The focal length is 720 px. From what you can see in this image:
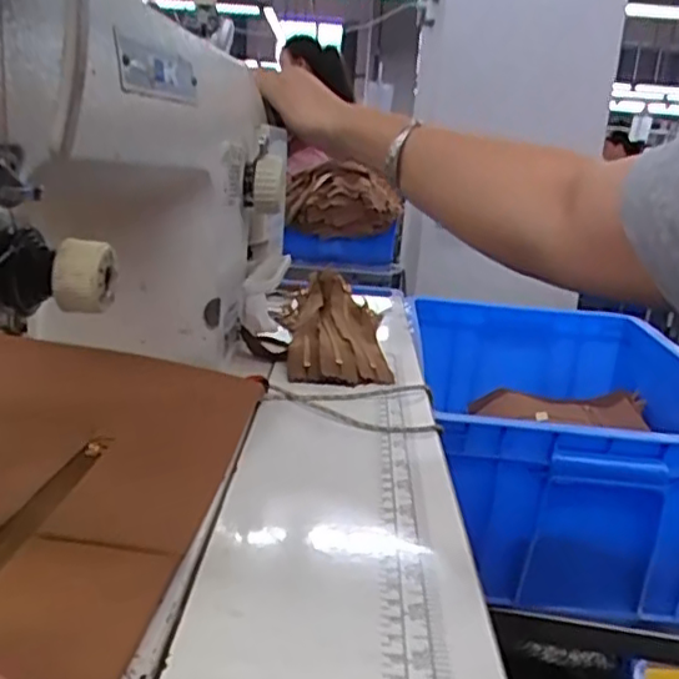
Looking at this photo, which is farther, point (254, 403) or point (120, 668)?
point (254, 403)

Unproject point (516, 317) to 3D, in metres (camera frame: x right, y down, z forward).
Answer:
(0.271, -0.033, 1.103)

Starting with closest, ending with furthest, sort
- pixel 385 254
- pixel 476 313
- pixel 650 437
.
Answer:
1. pixel 650 437
2. pixel 476 313
3. pixel 385 254

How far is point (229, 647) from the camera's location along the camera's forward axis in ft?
0.792

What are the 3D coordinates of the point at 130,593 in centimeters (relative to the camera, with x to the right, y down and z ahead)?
(-7.6, 9.2, 26.1)

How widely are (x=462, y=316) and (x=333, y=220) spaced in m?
1.367

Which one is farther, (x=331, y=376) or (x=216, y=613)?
(x=331, y=376)

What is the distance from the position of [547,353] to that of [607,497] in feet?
1.537

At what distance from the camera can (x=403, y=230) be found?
111.14 inches

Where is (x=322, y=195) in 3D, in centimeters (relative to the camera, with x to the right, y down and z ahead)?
(-5.5, -46.9, 233.9)

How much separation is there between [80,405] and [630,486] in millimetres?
484

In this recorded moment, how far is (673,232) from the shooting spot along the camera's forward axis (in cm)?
36.9

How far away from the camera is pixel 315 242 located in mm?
2407

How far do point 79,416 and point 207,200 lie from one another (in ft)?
0.474

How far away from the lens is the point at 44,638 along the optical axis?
235mm

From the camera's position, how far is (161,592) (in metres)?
0.263

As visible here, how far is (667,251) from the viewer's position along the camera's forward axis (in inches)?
14.78

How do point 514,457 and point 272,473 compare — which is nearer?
point 272,473

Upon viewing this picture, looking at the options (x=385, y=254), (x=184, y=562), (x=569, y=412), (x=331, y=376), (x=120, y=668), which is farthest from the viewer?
(x=385, y=254)

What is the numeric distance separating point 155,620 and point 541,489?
1.560 feet

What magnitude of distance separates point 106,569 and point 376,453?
0.167 m

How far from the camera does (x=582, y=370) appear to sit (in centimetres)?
108.1

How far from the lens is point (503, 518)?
667 mm
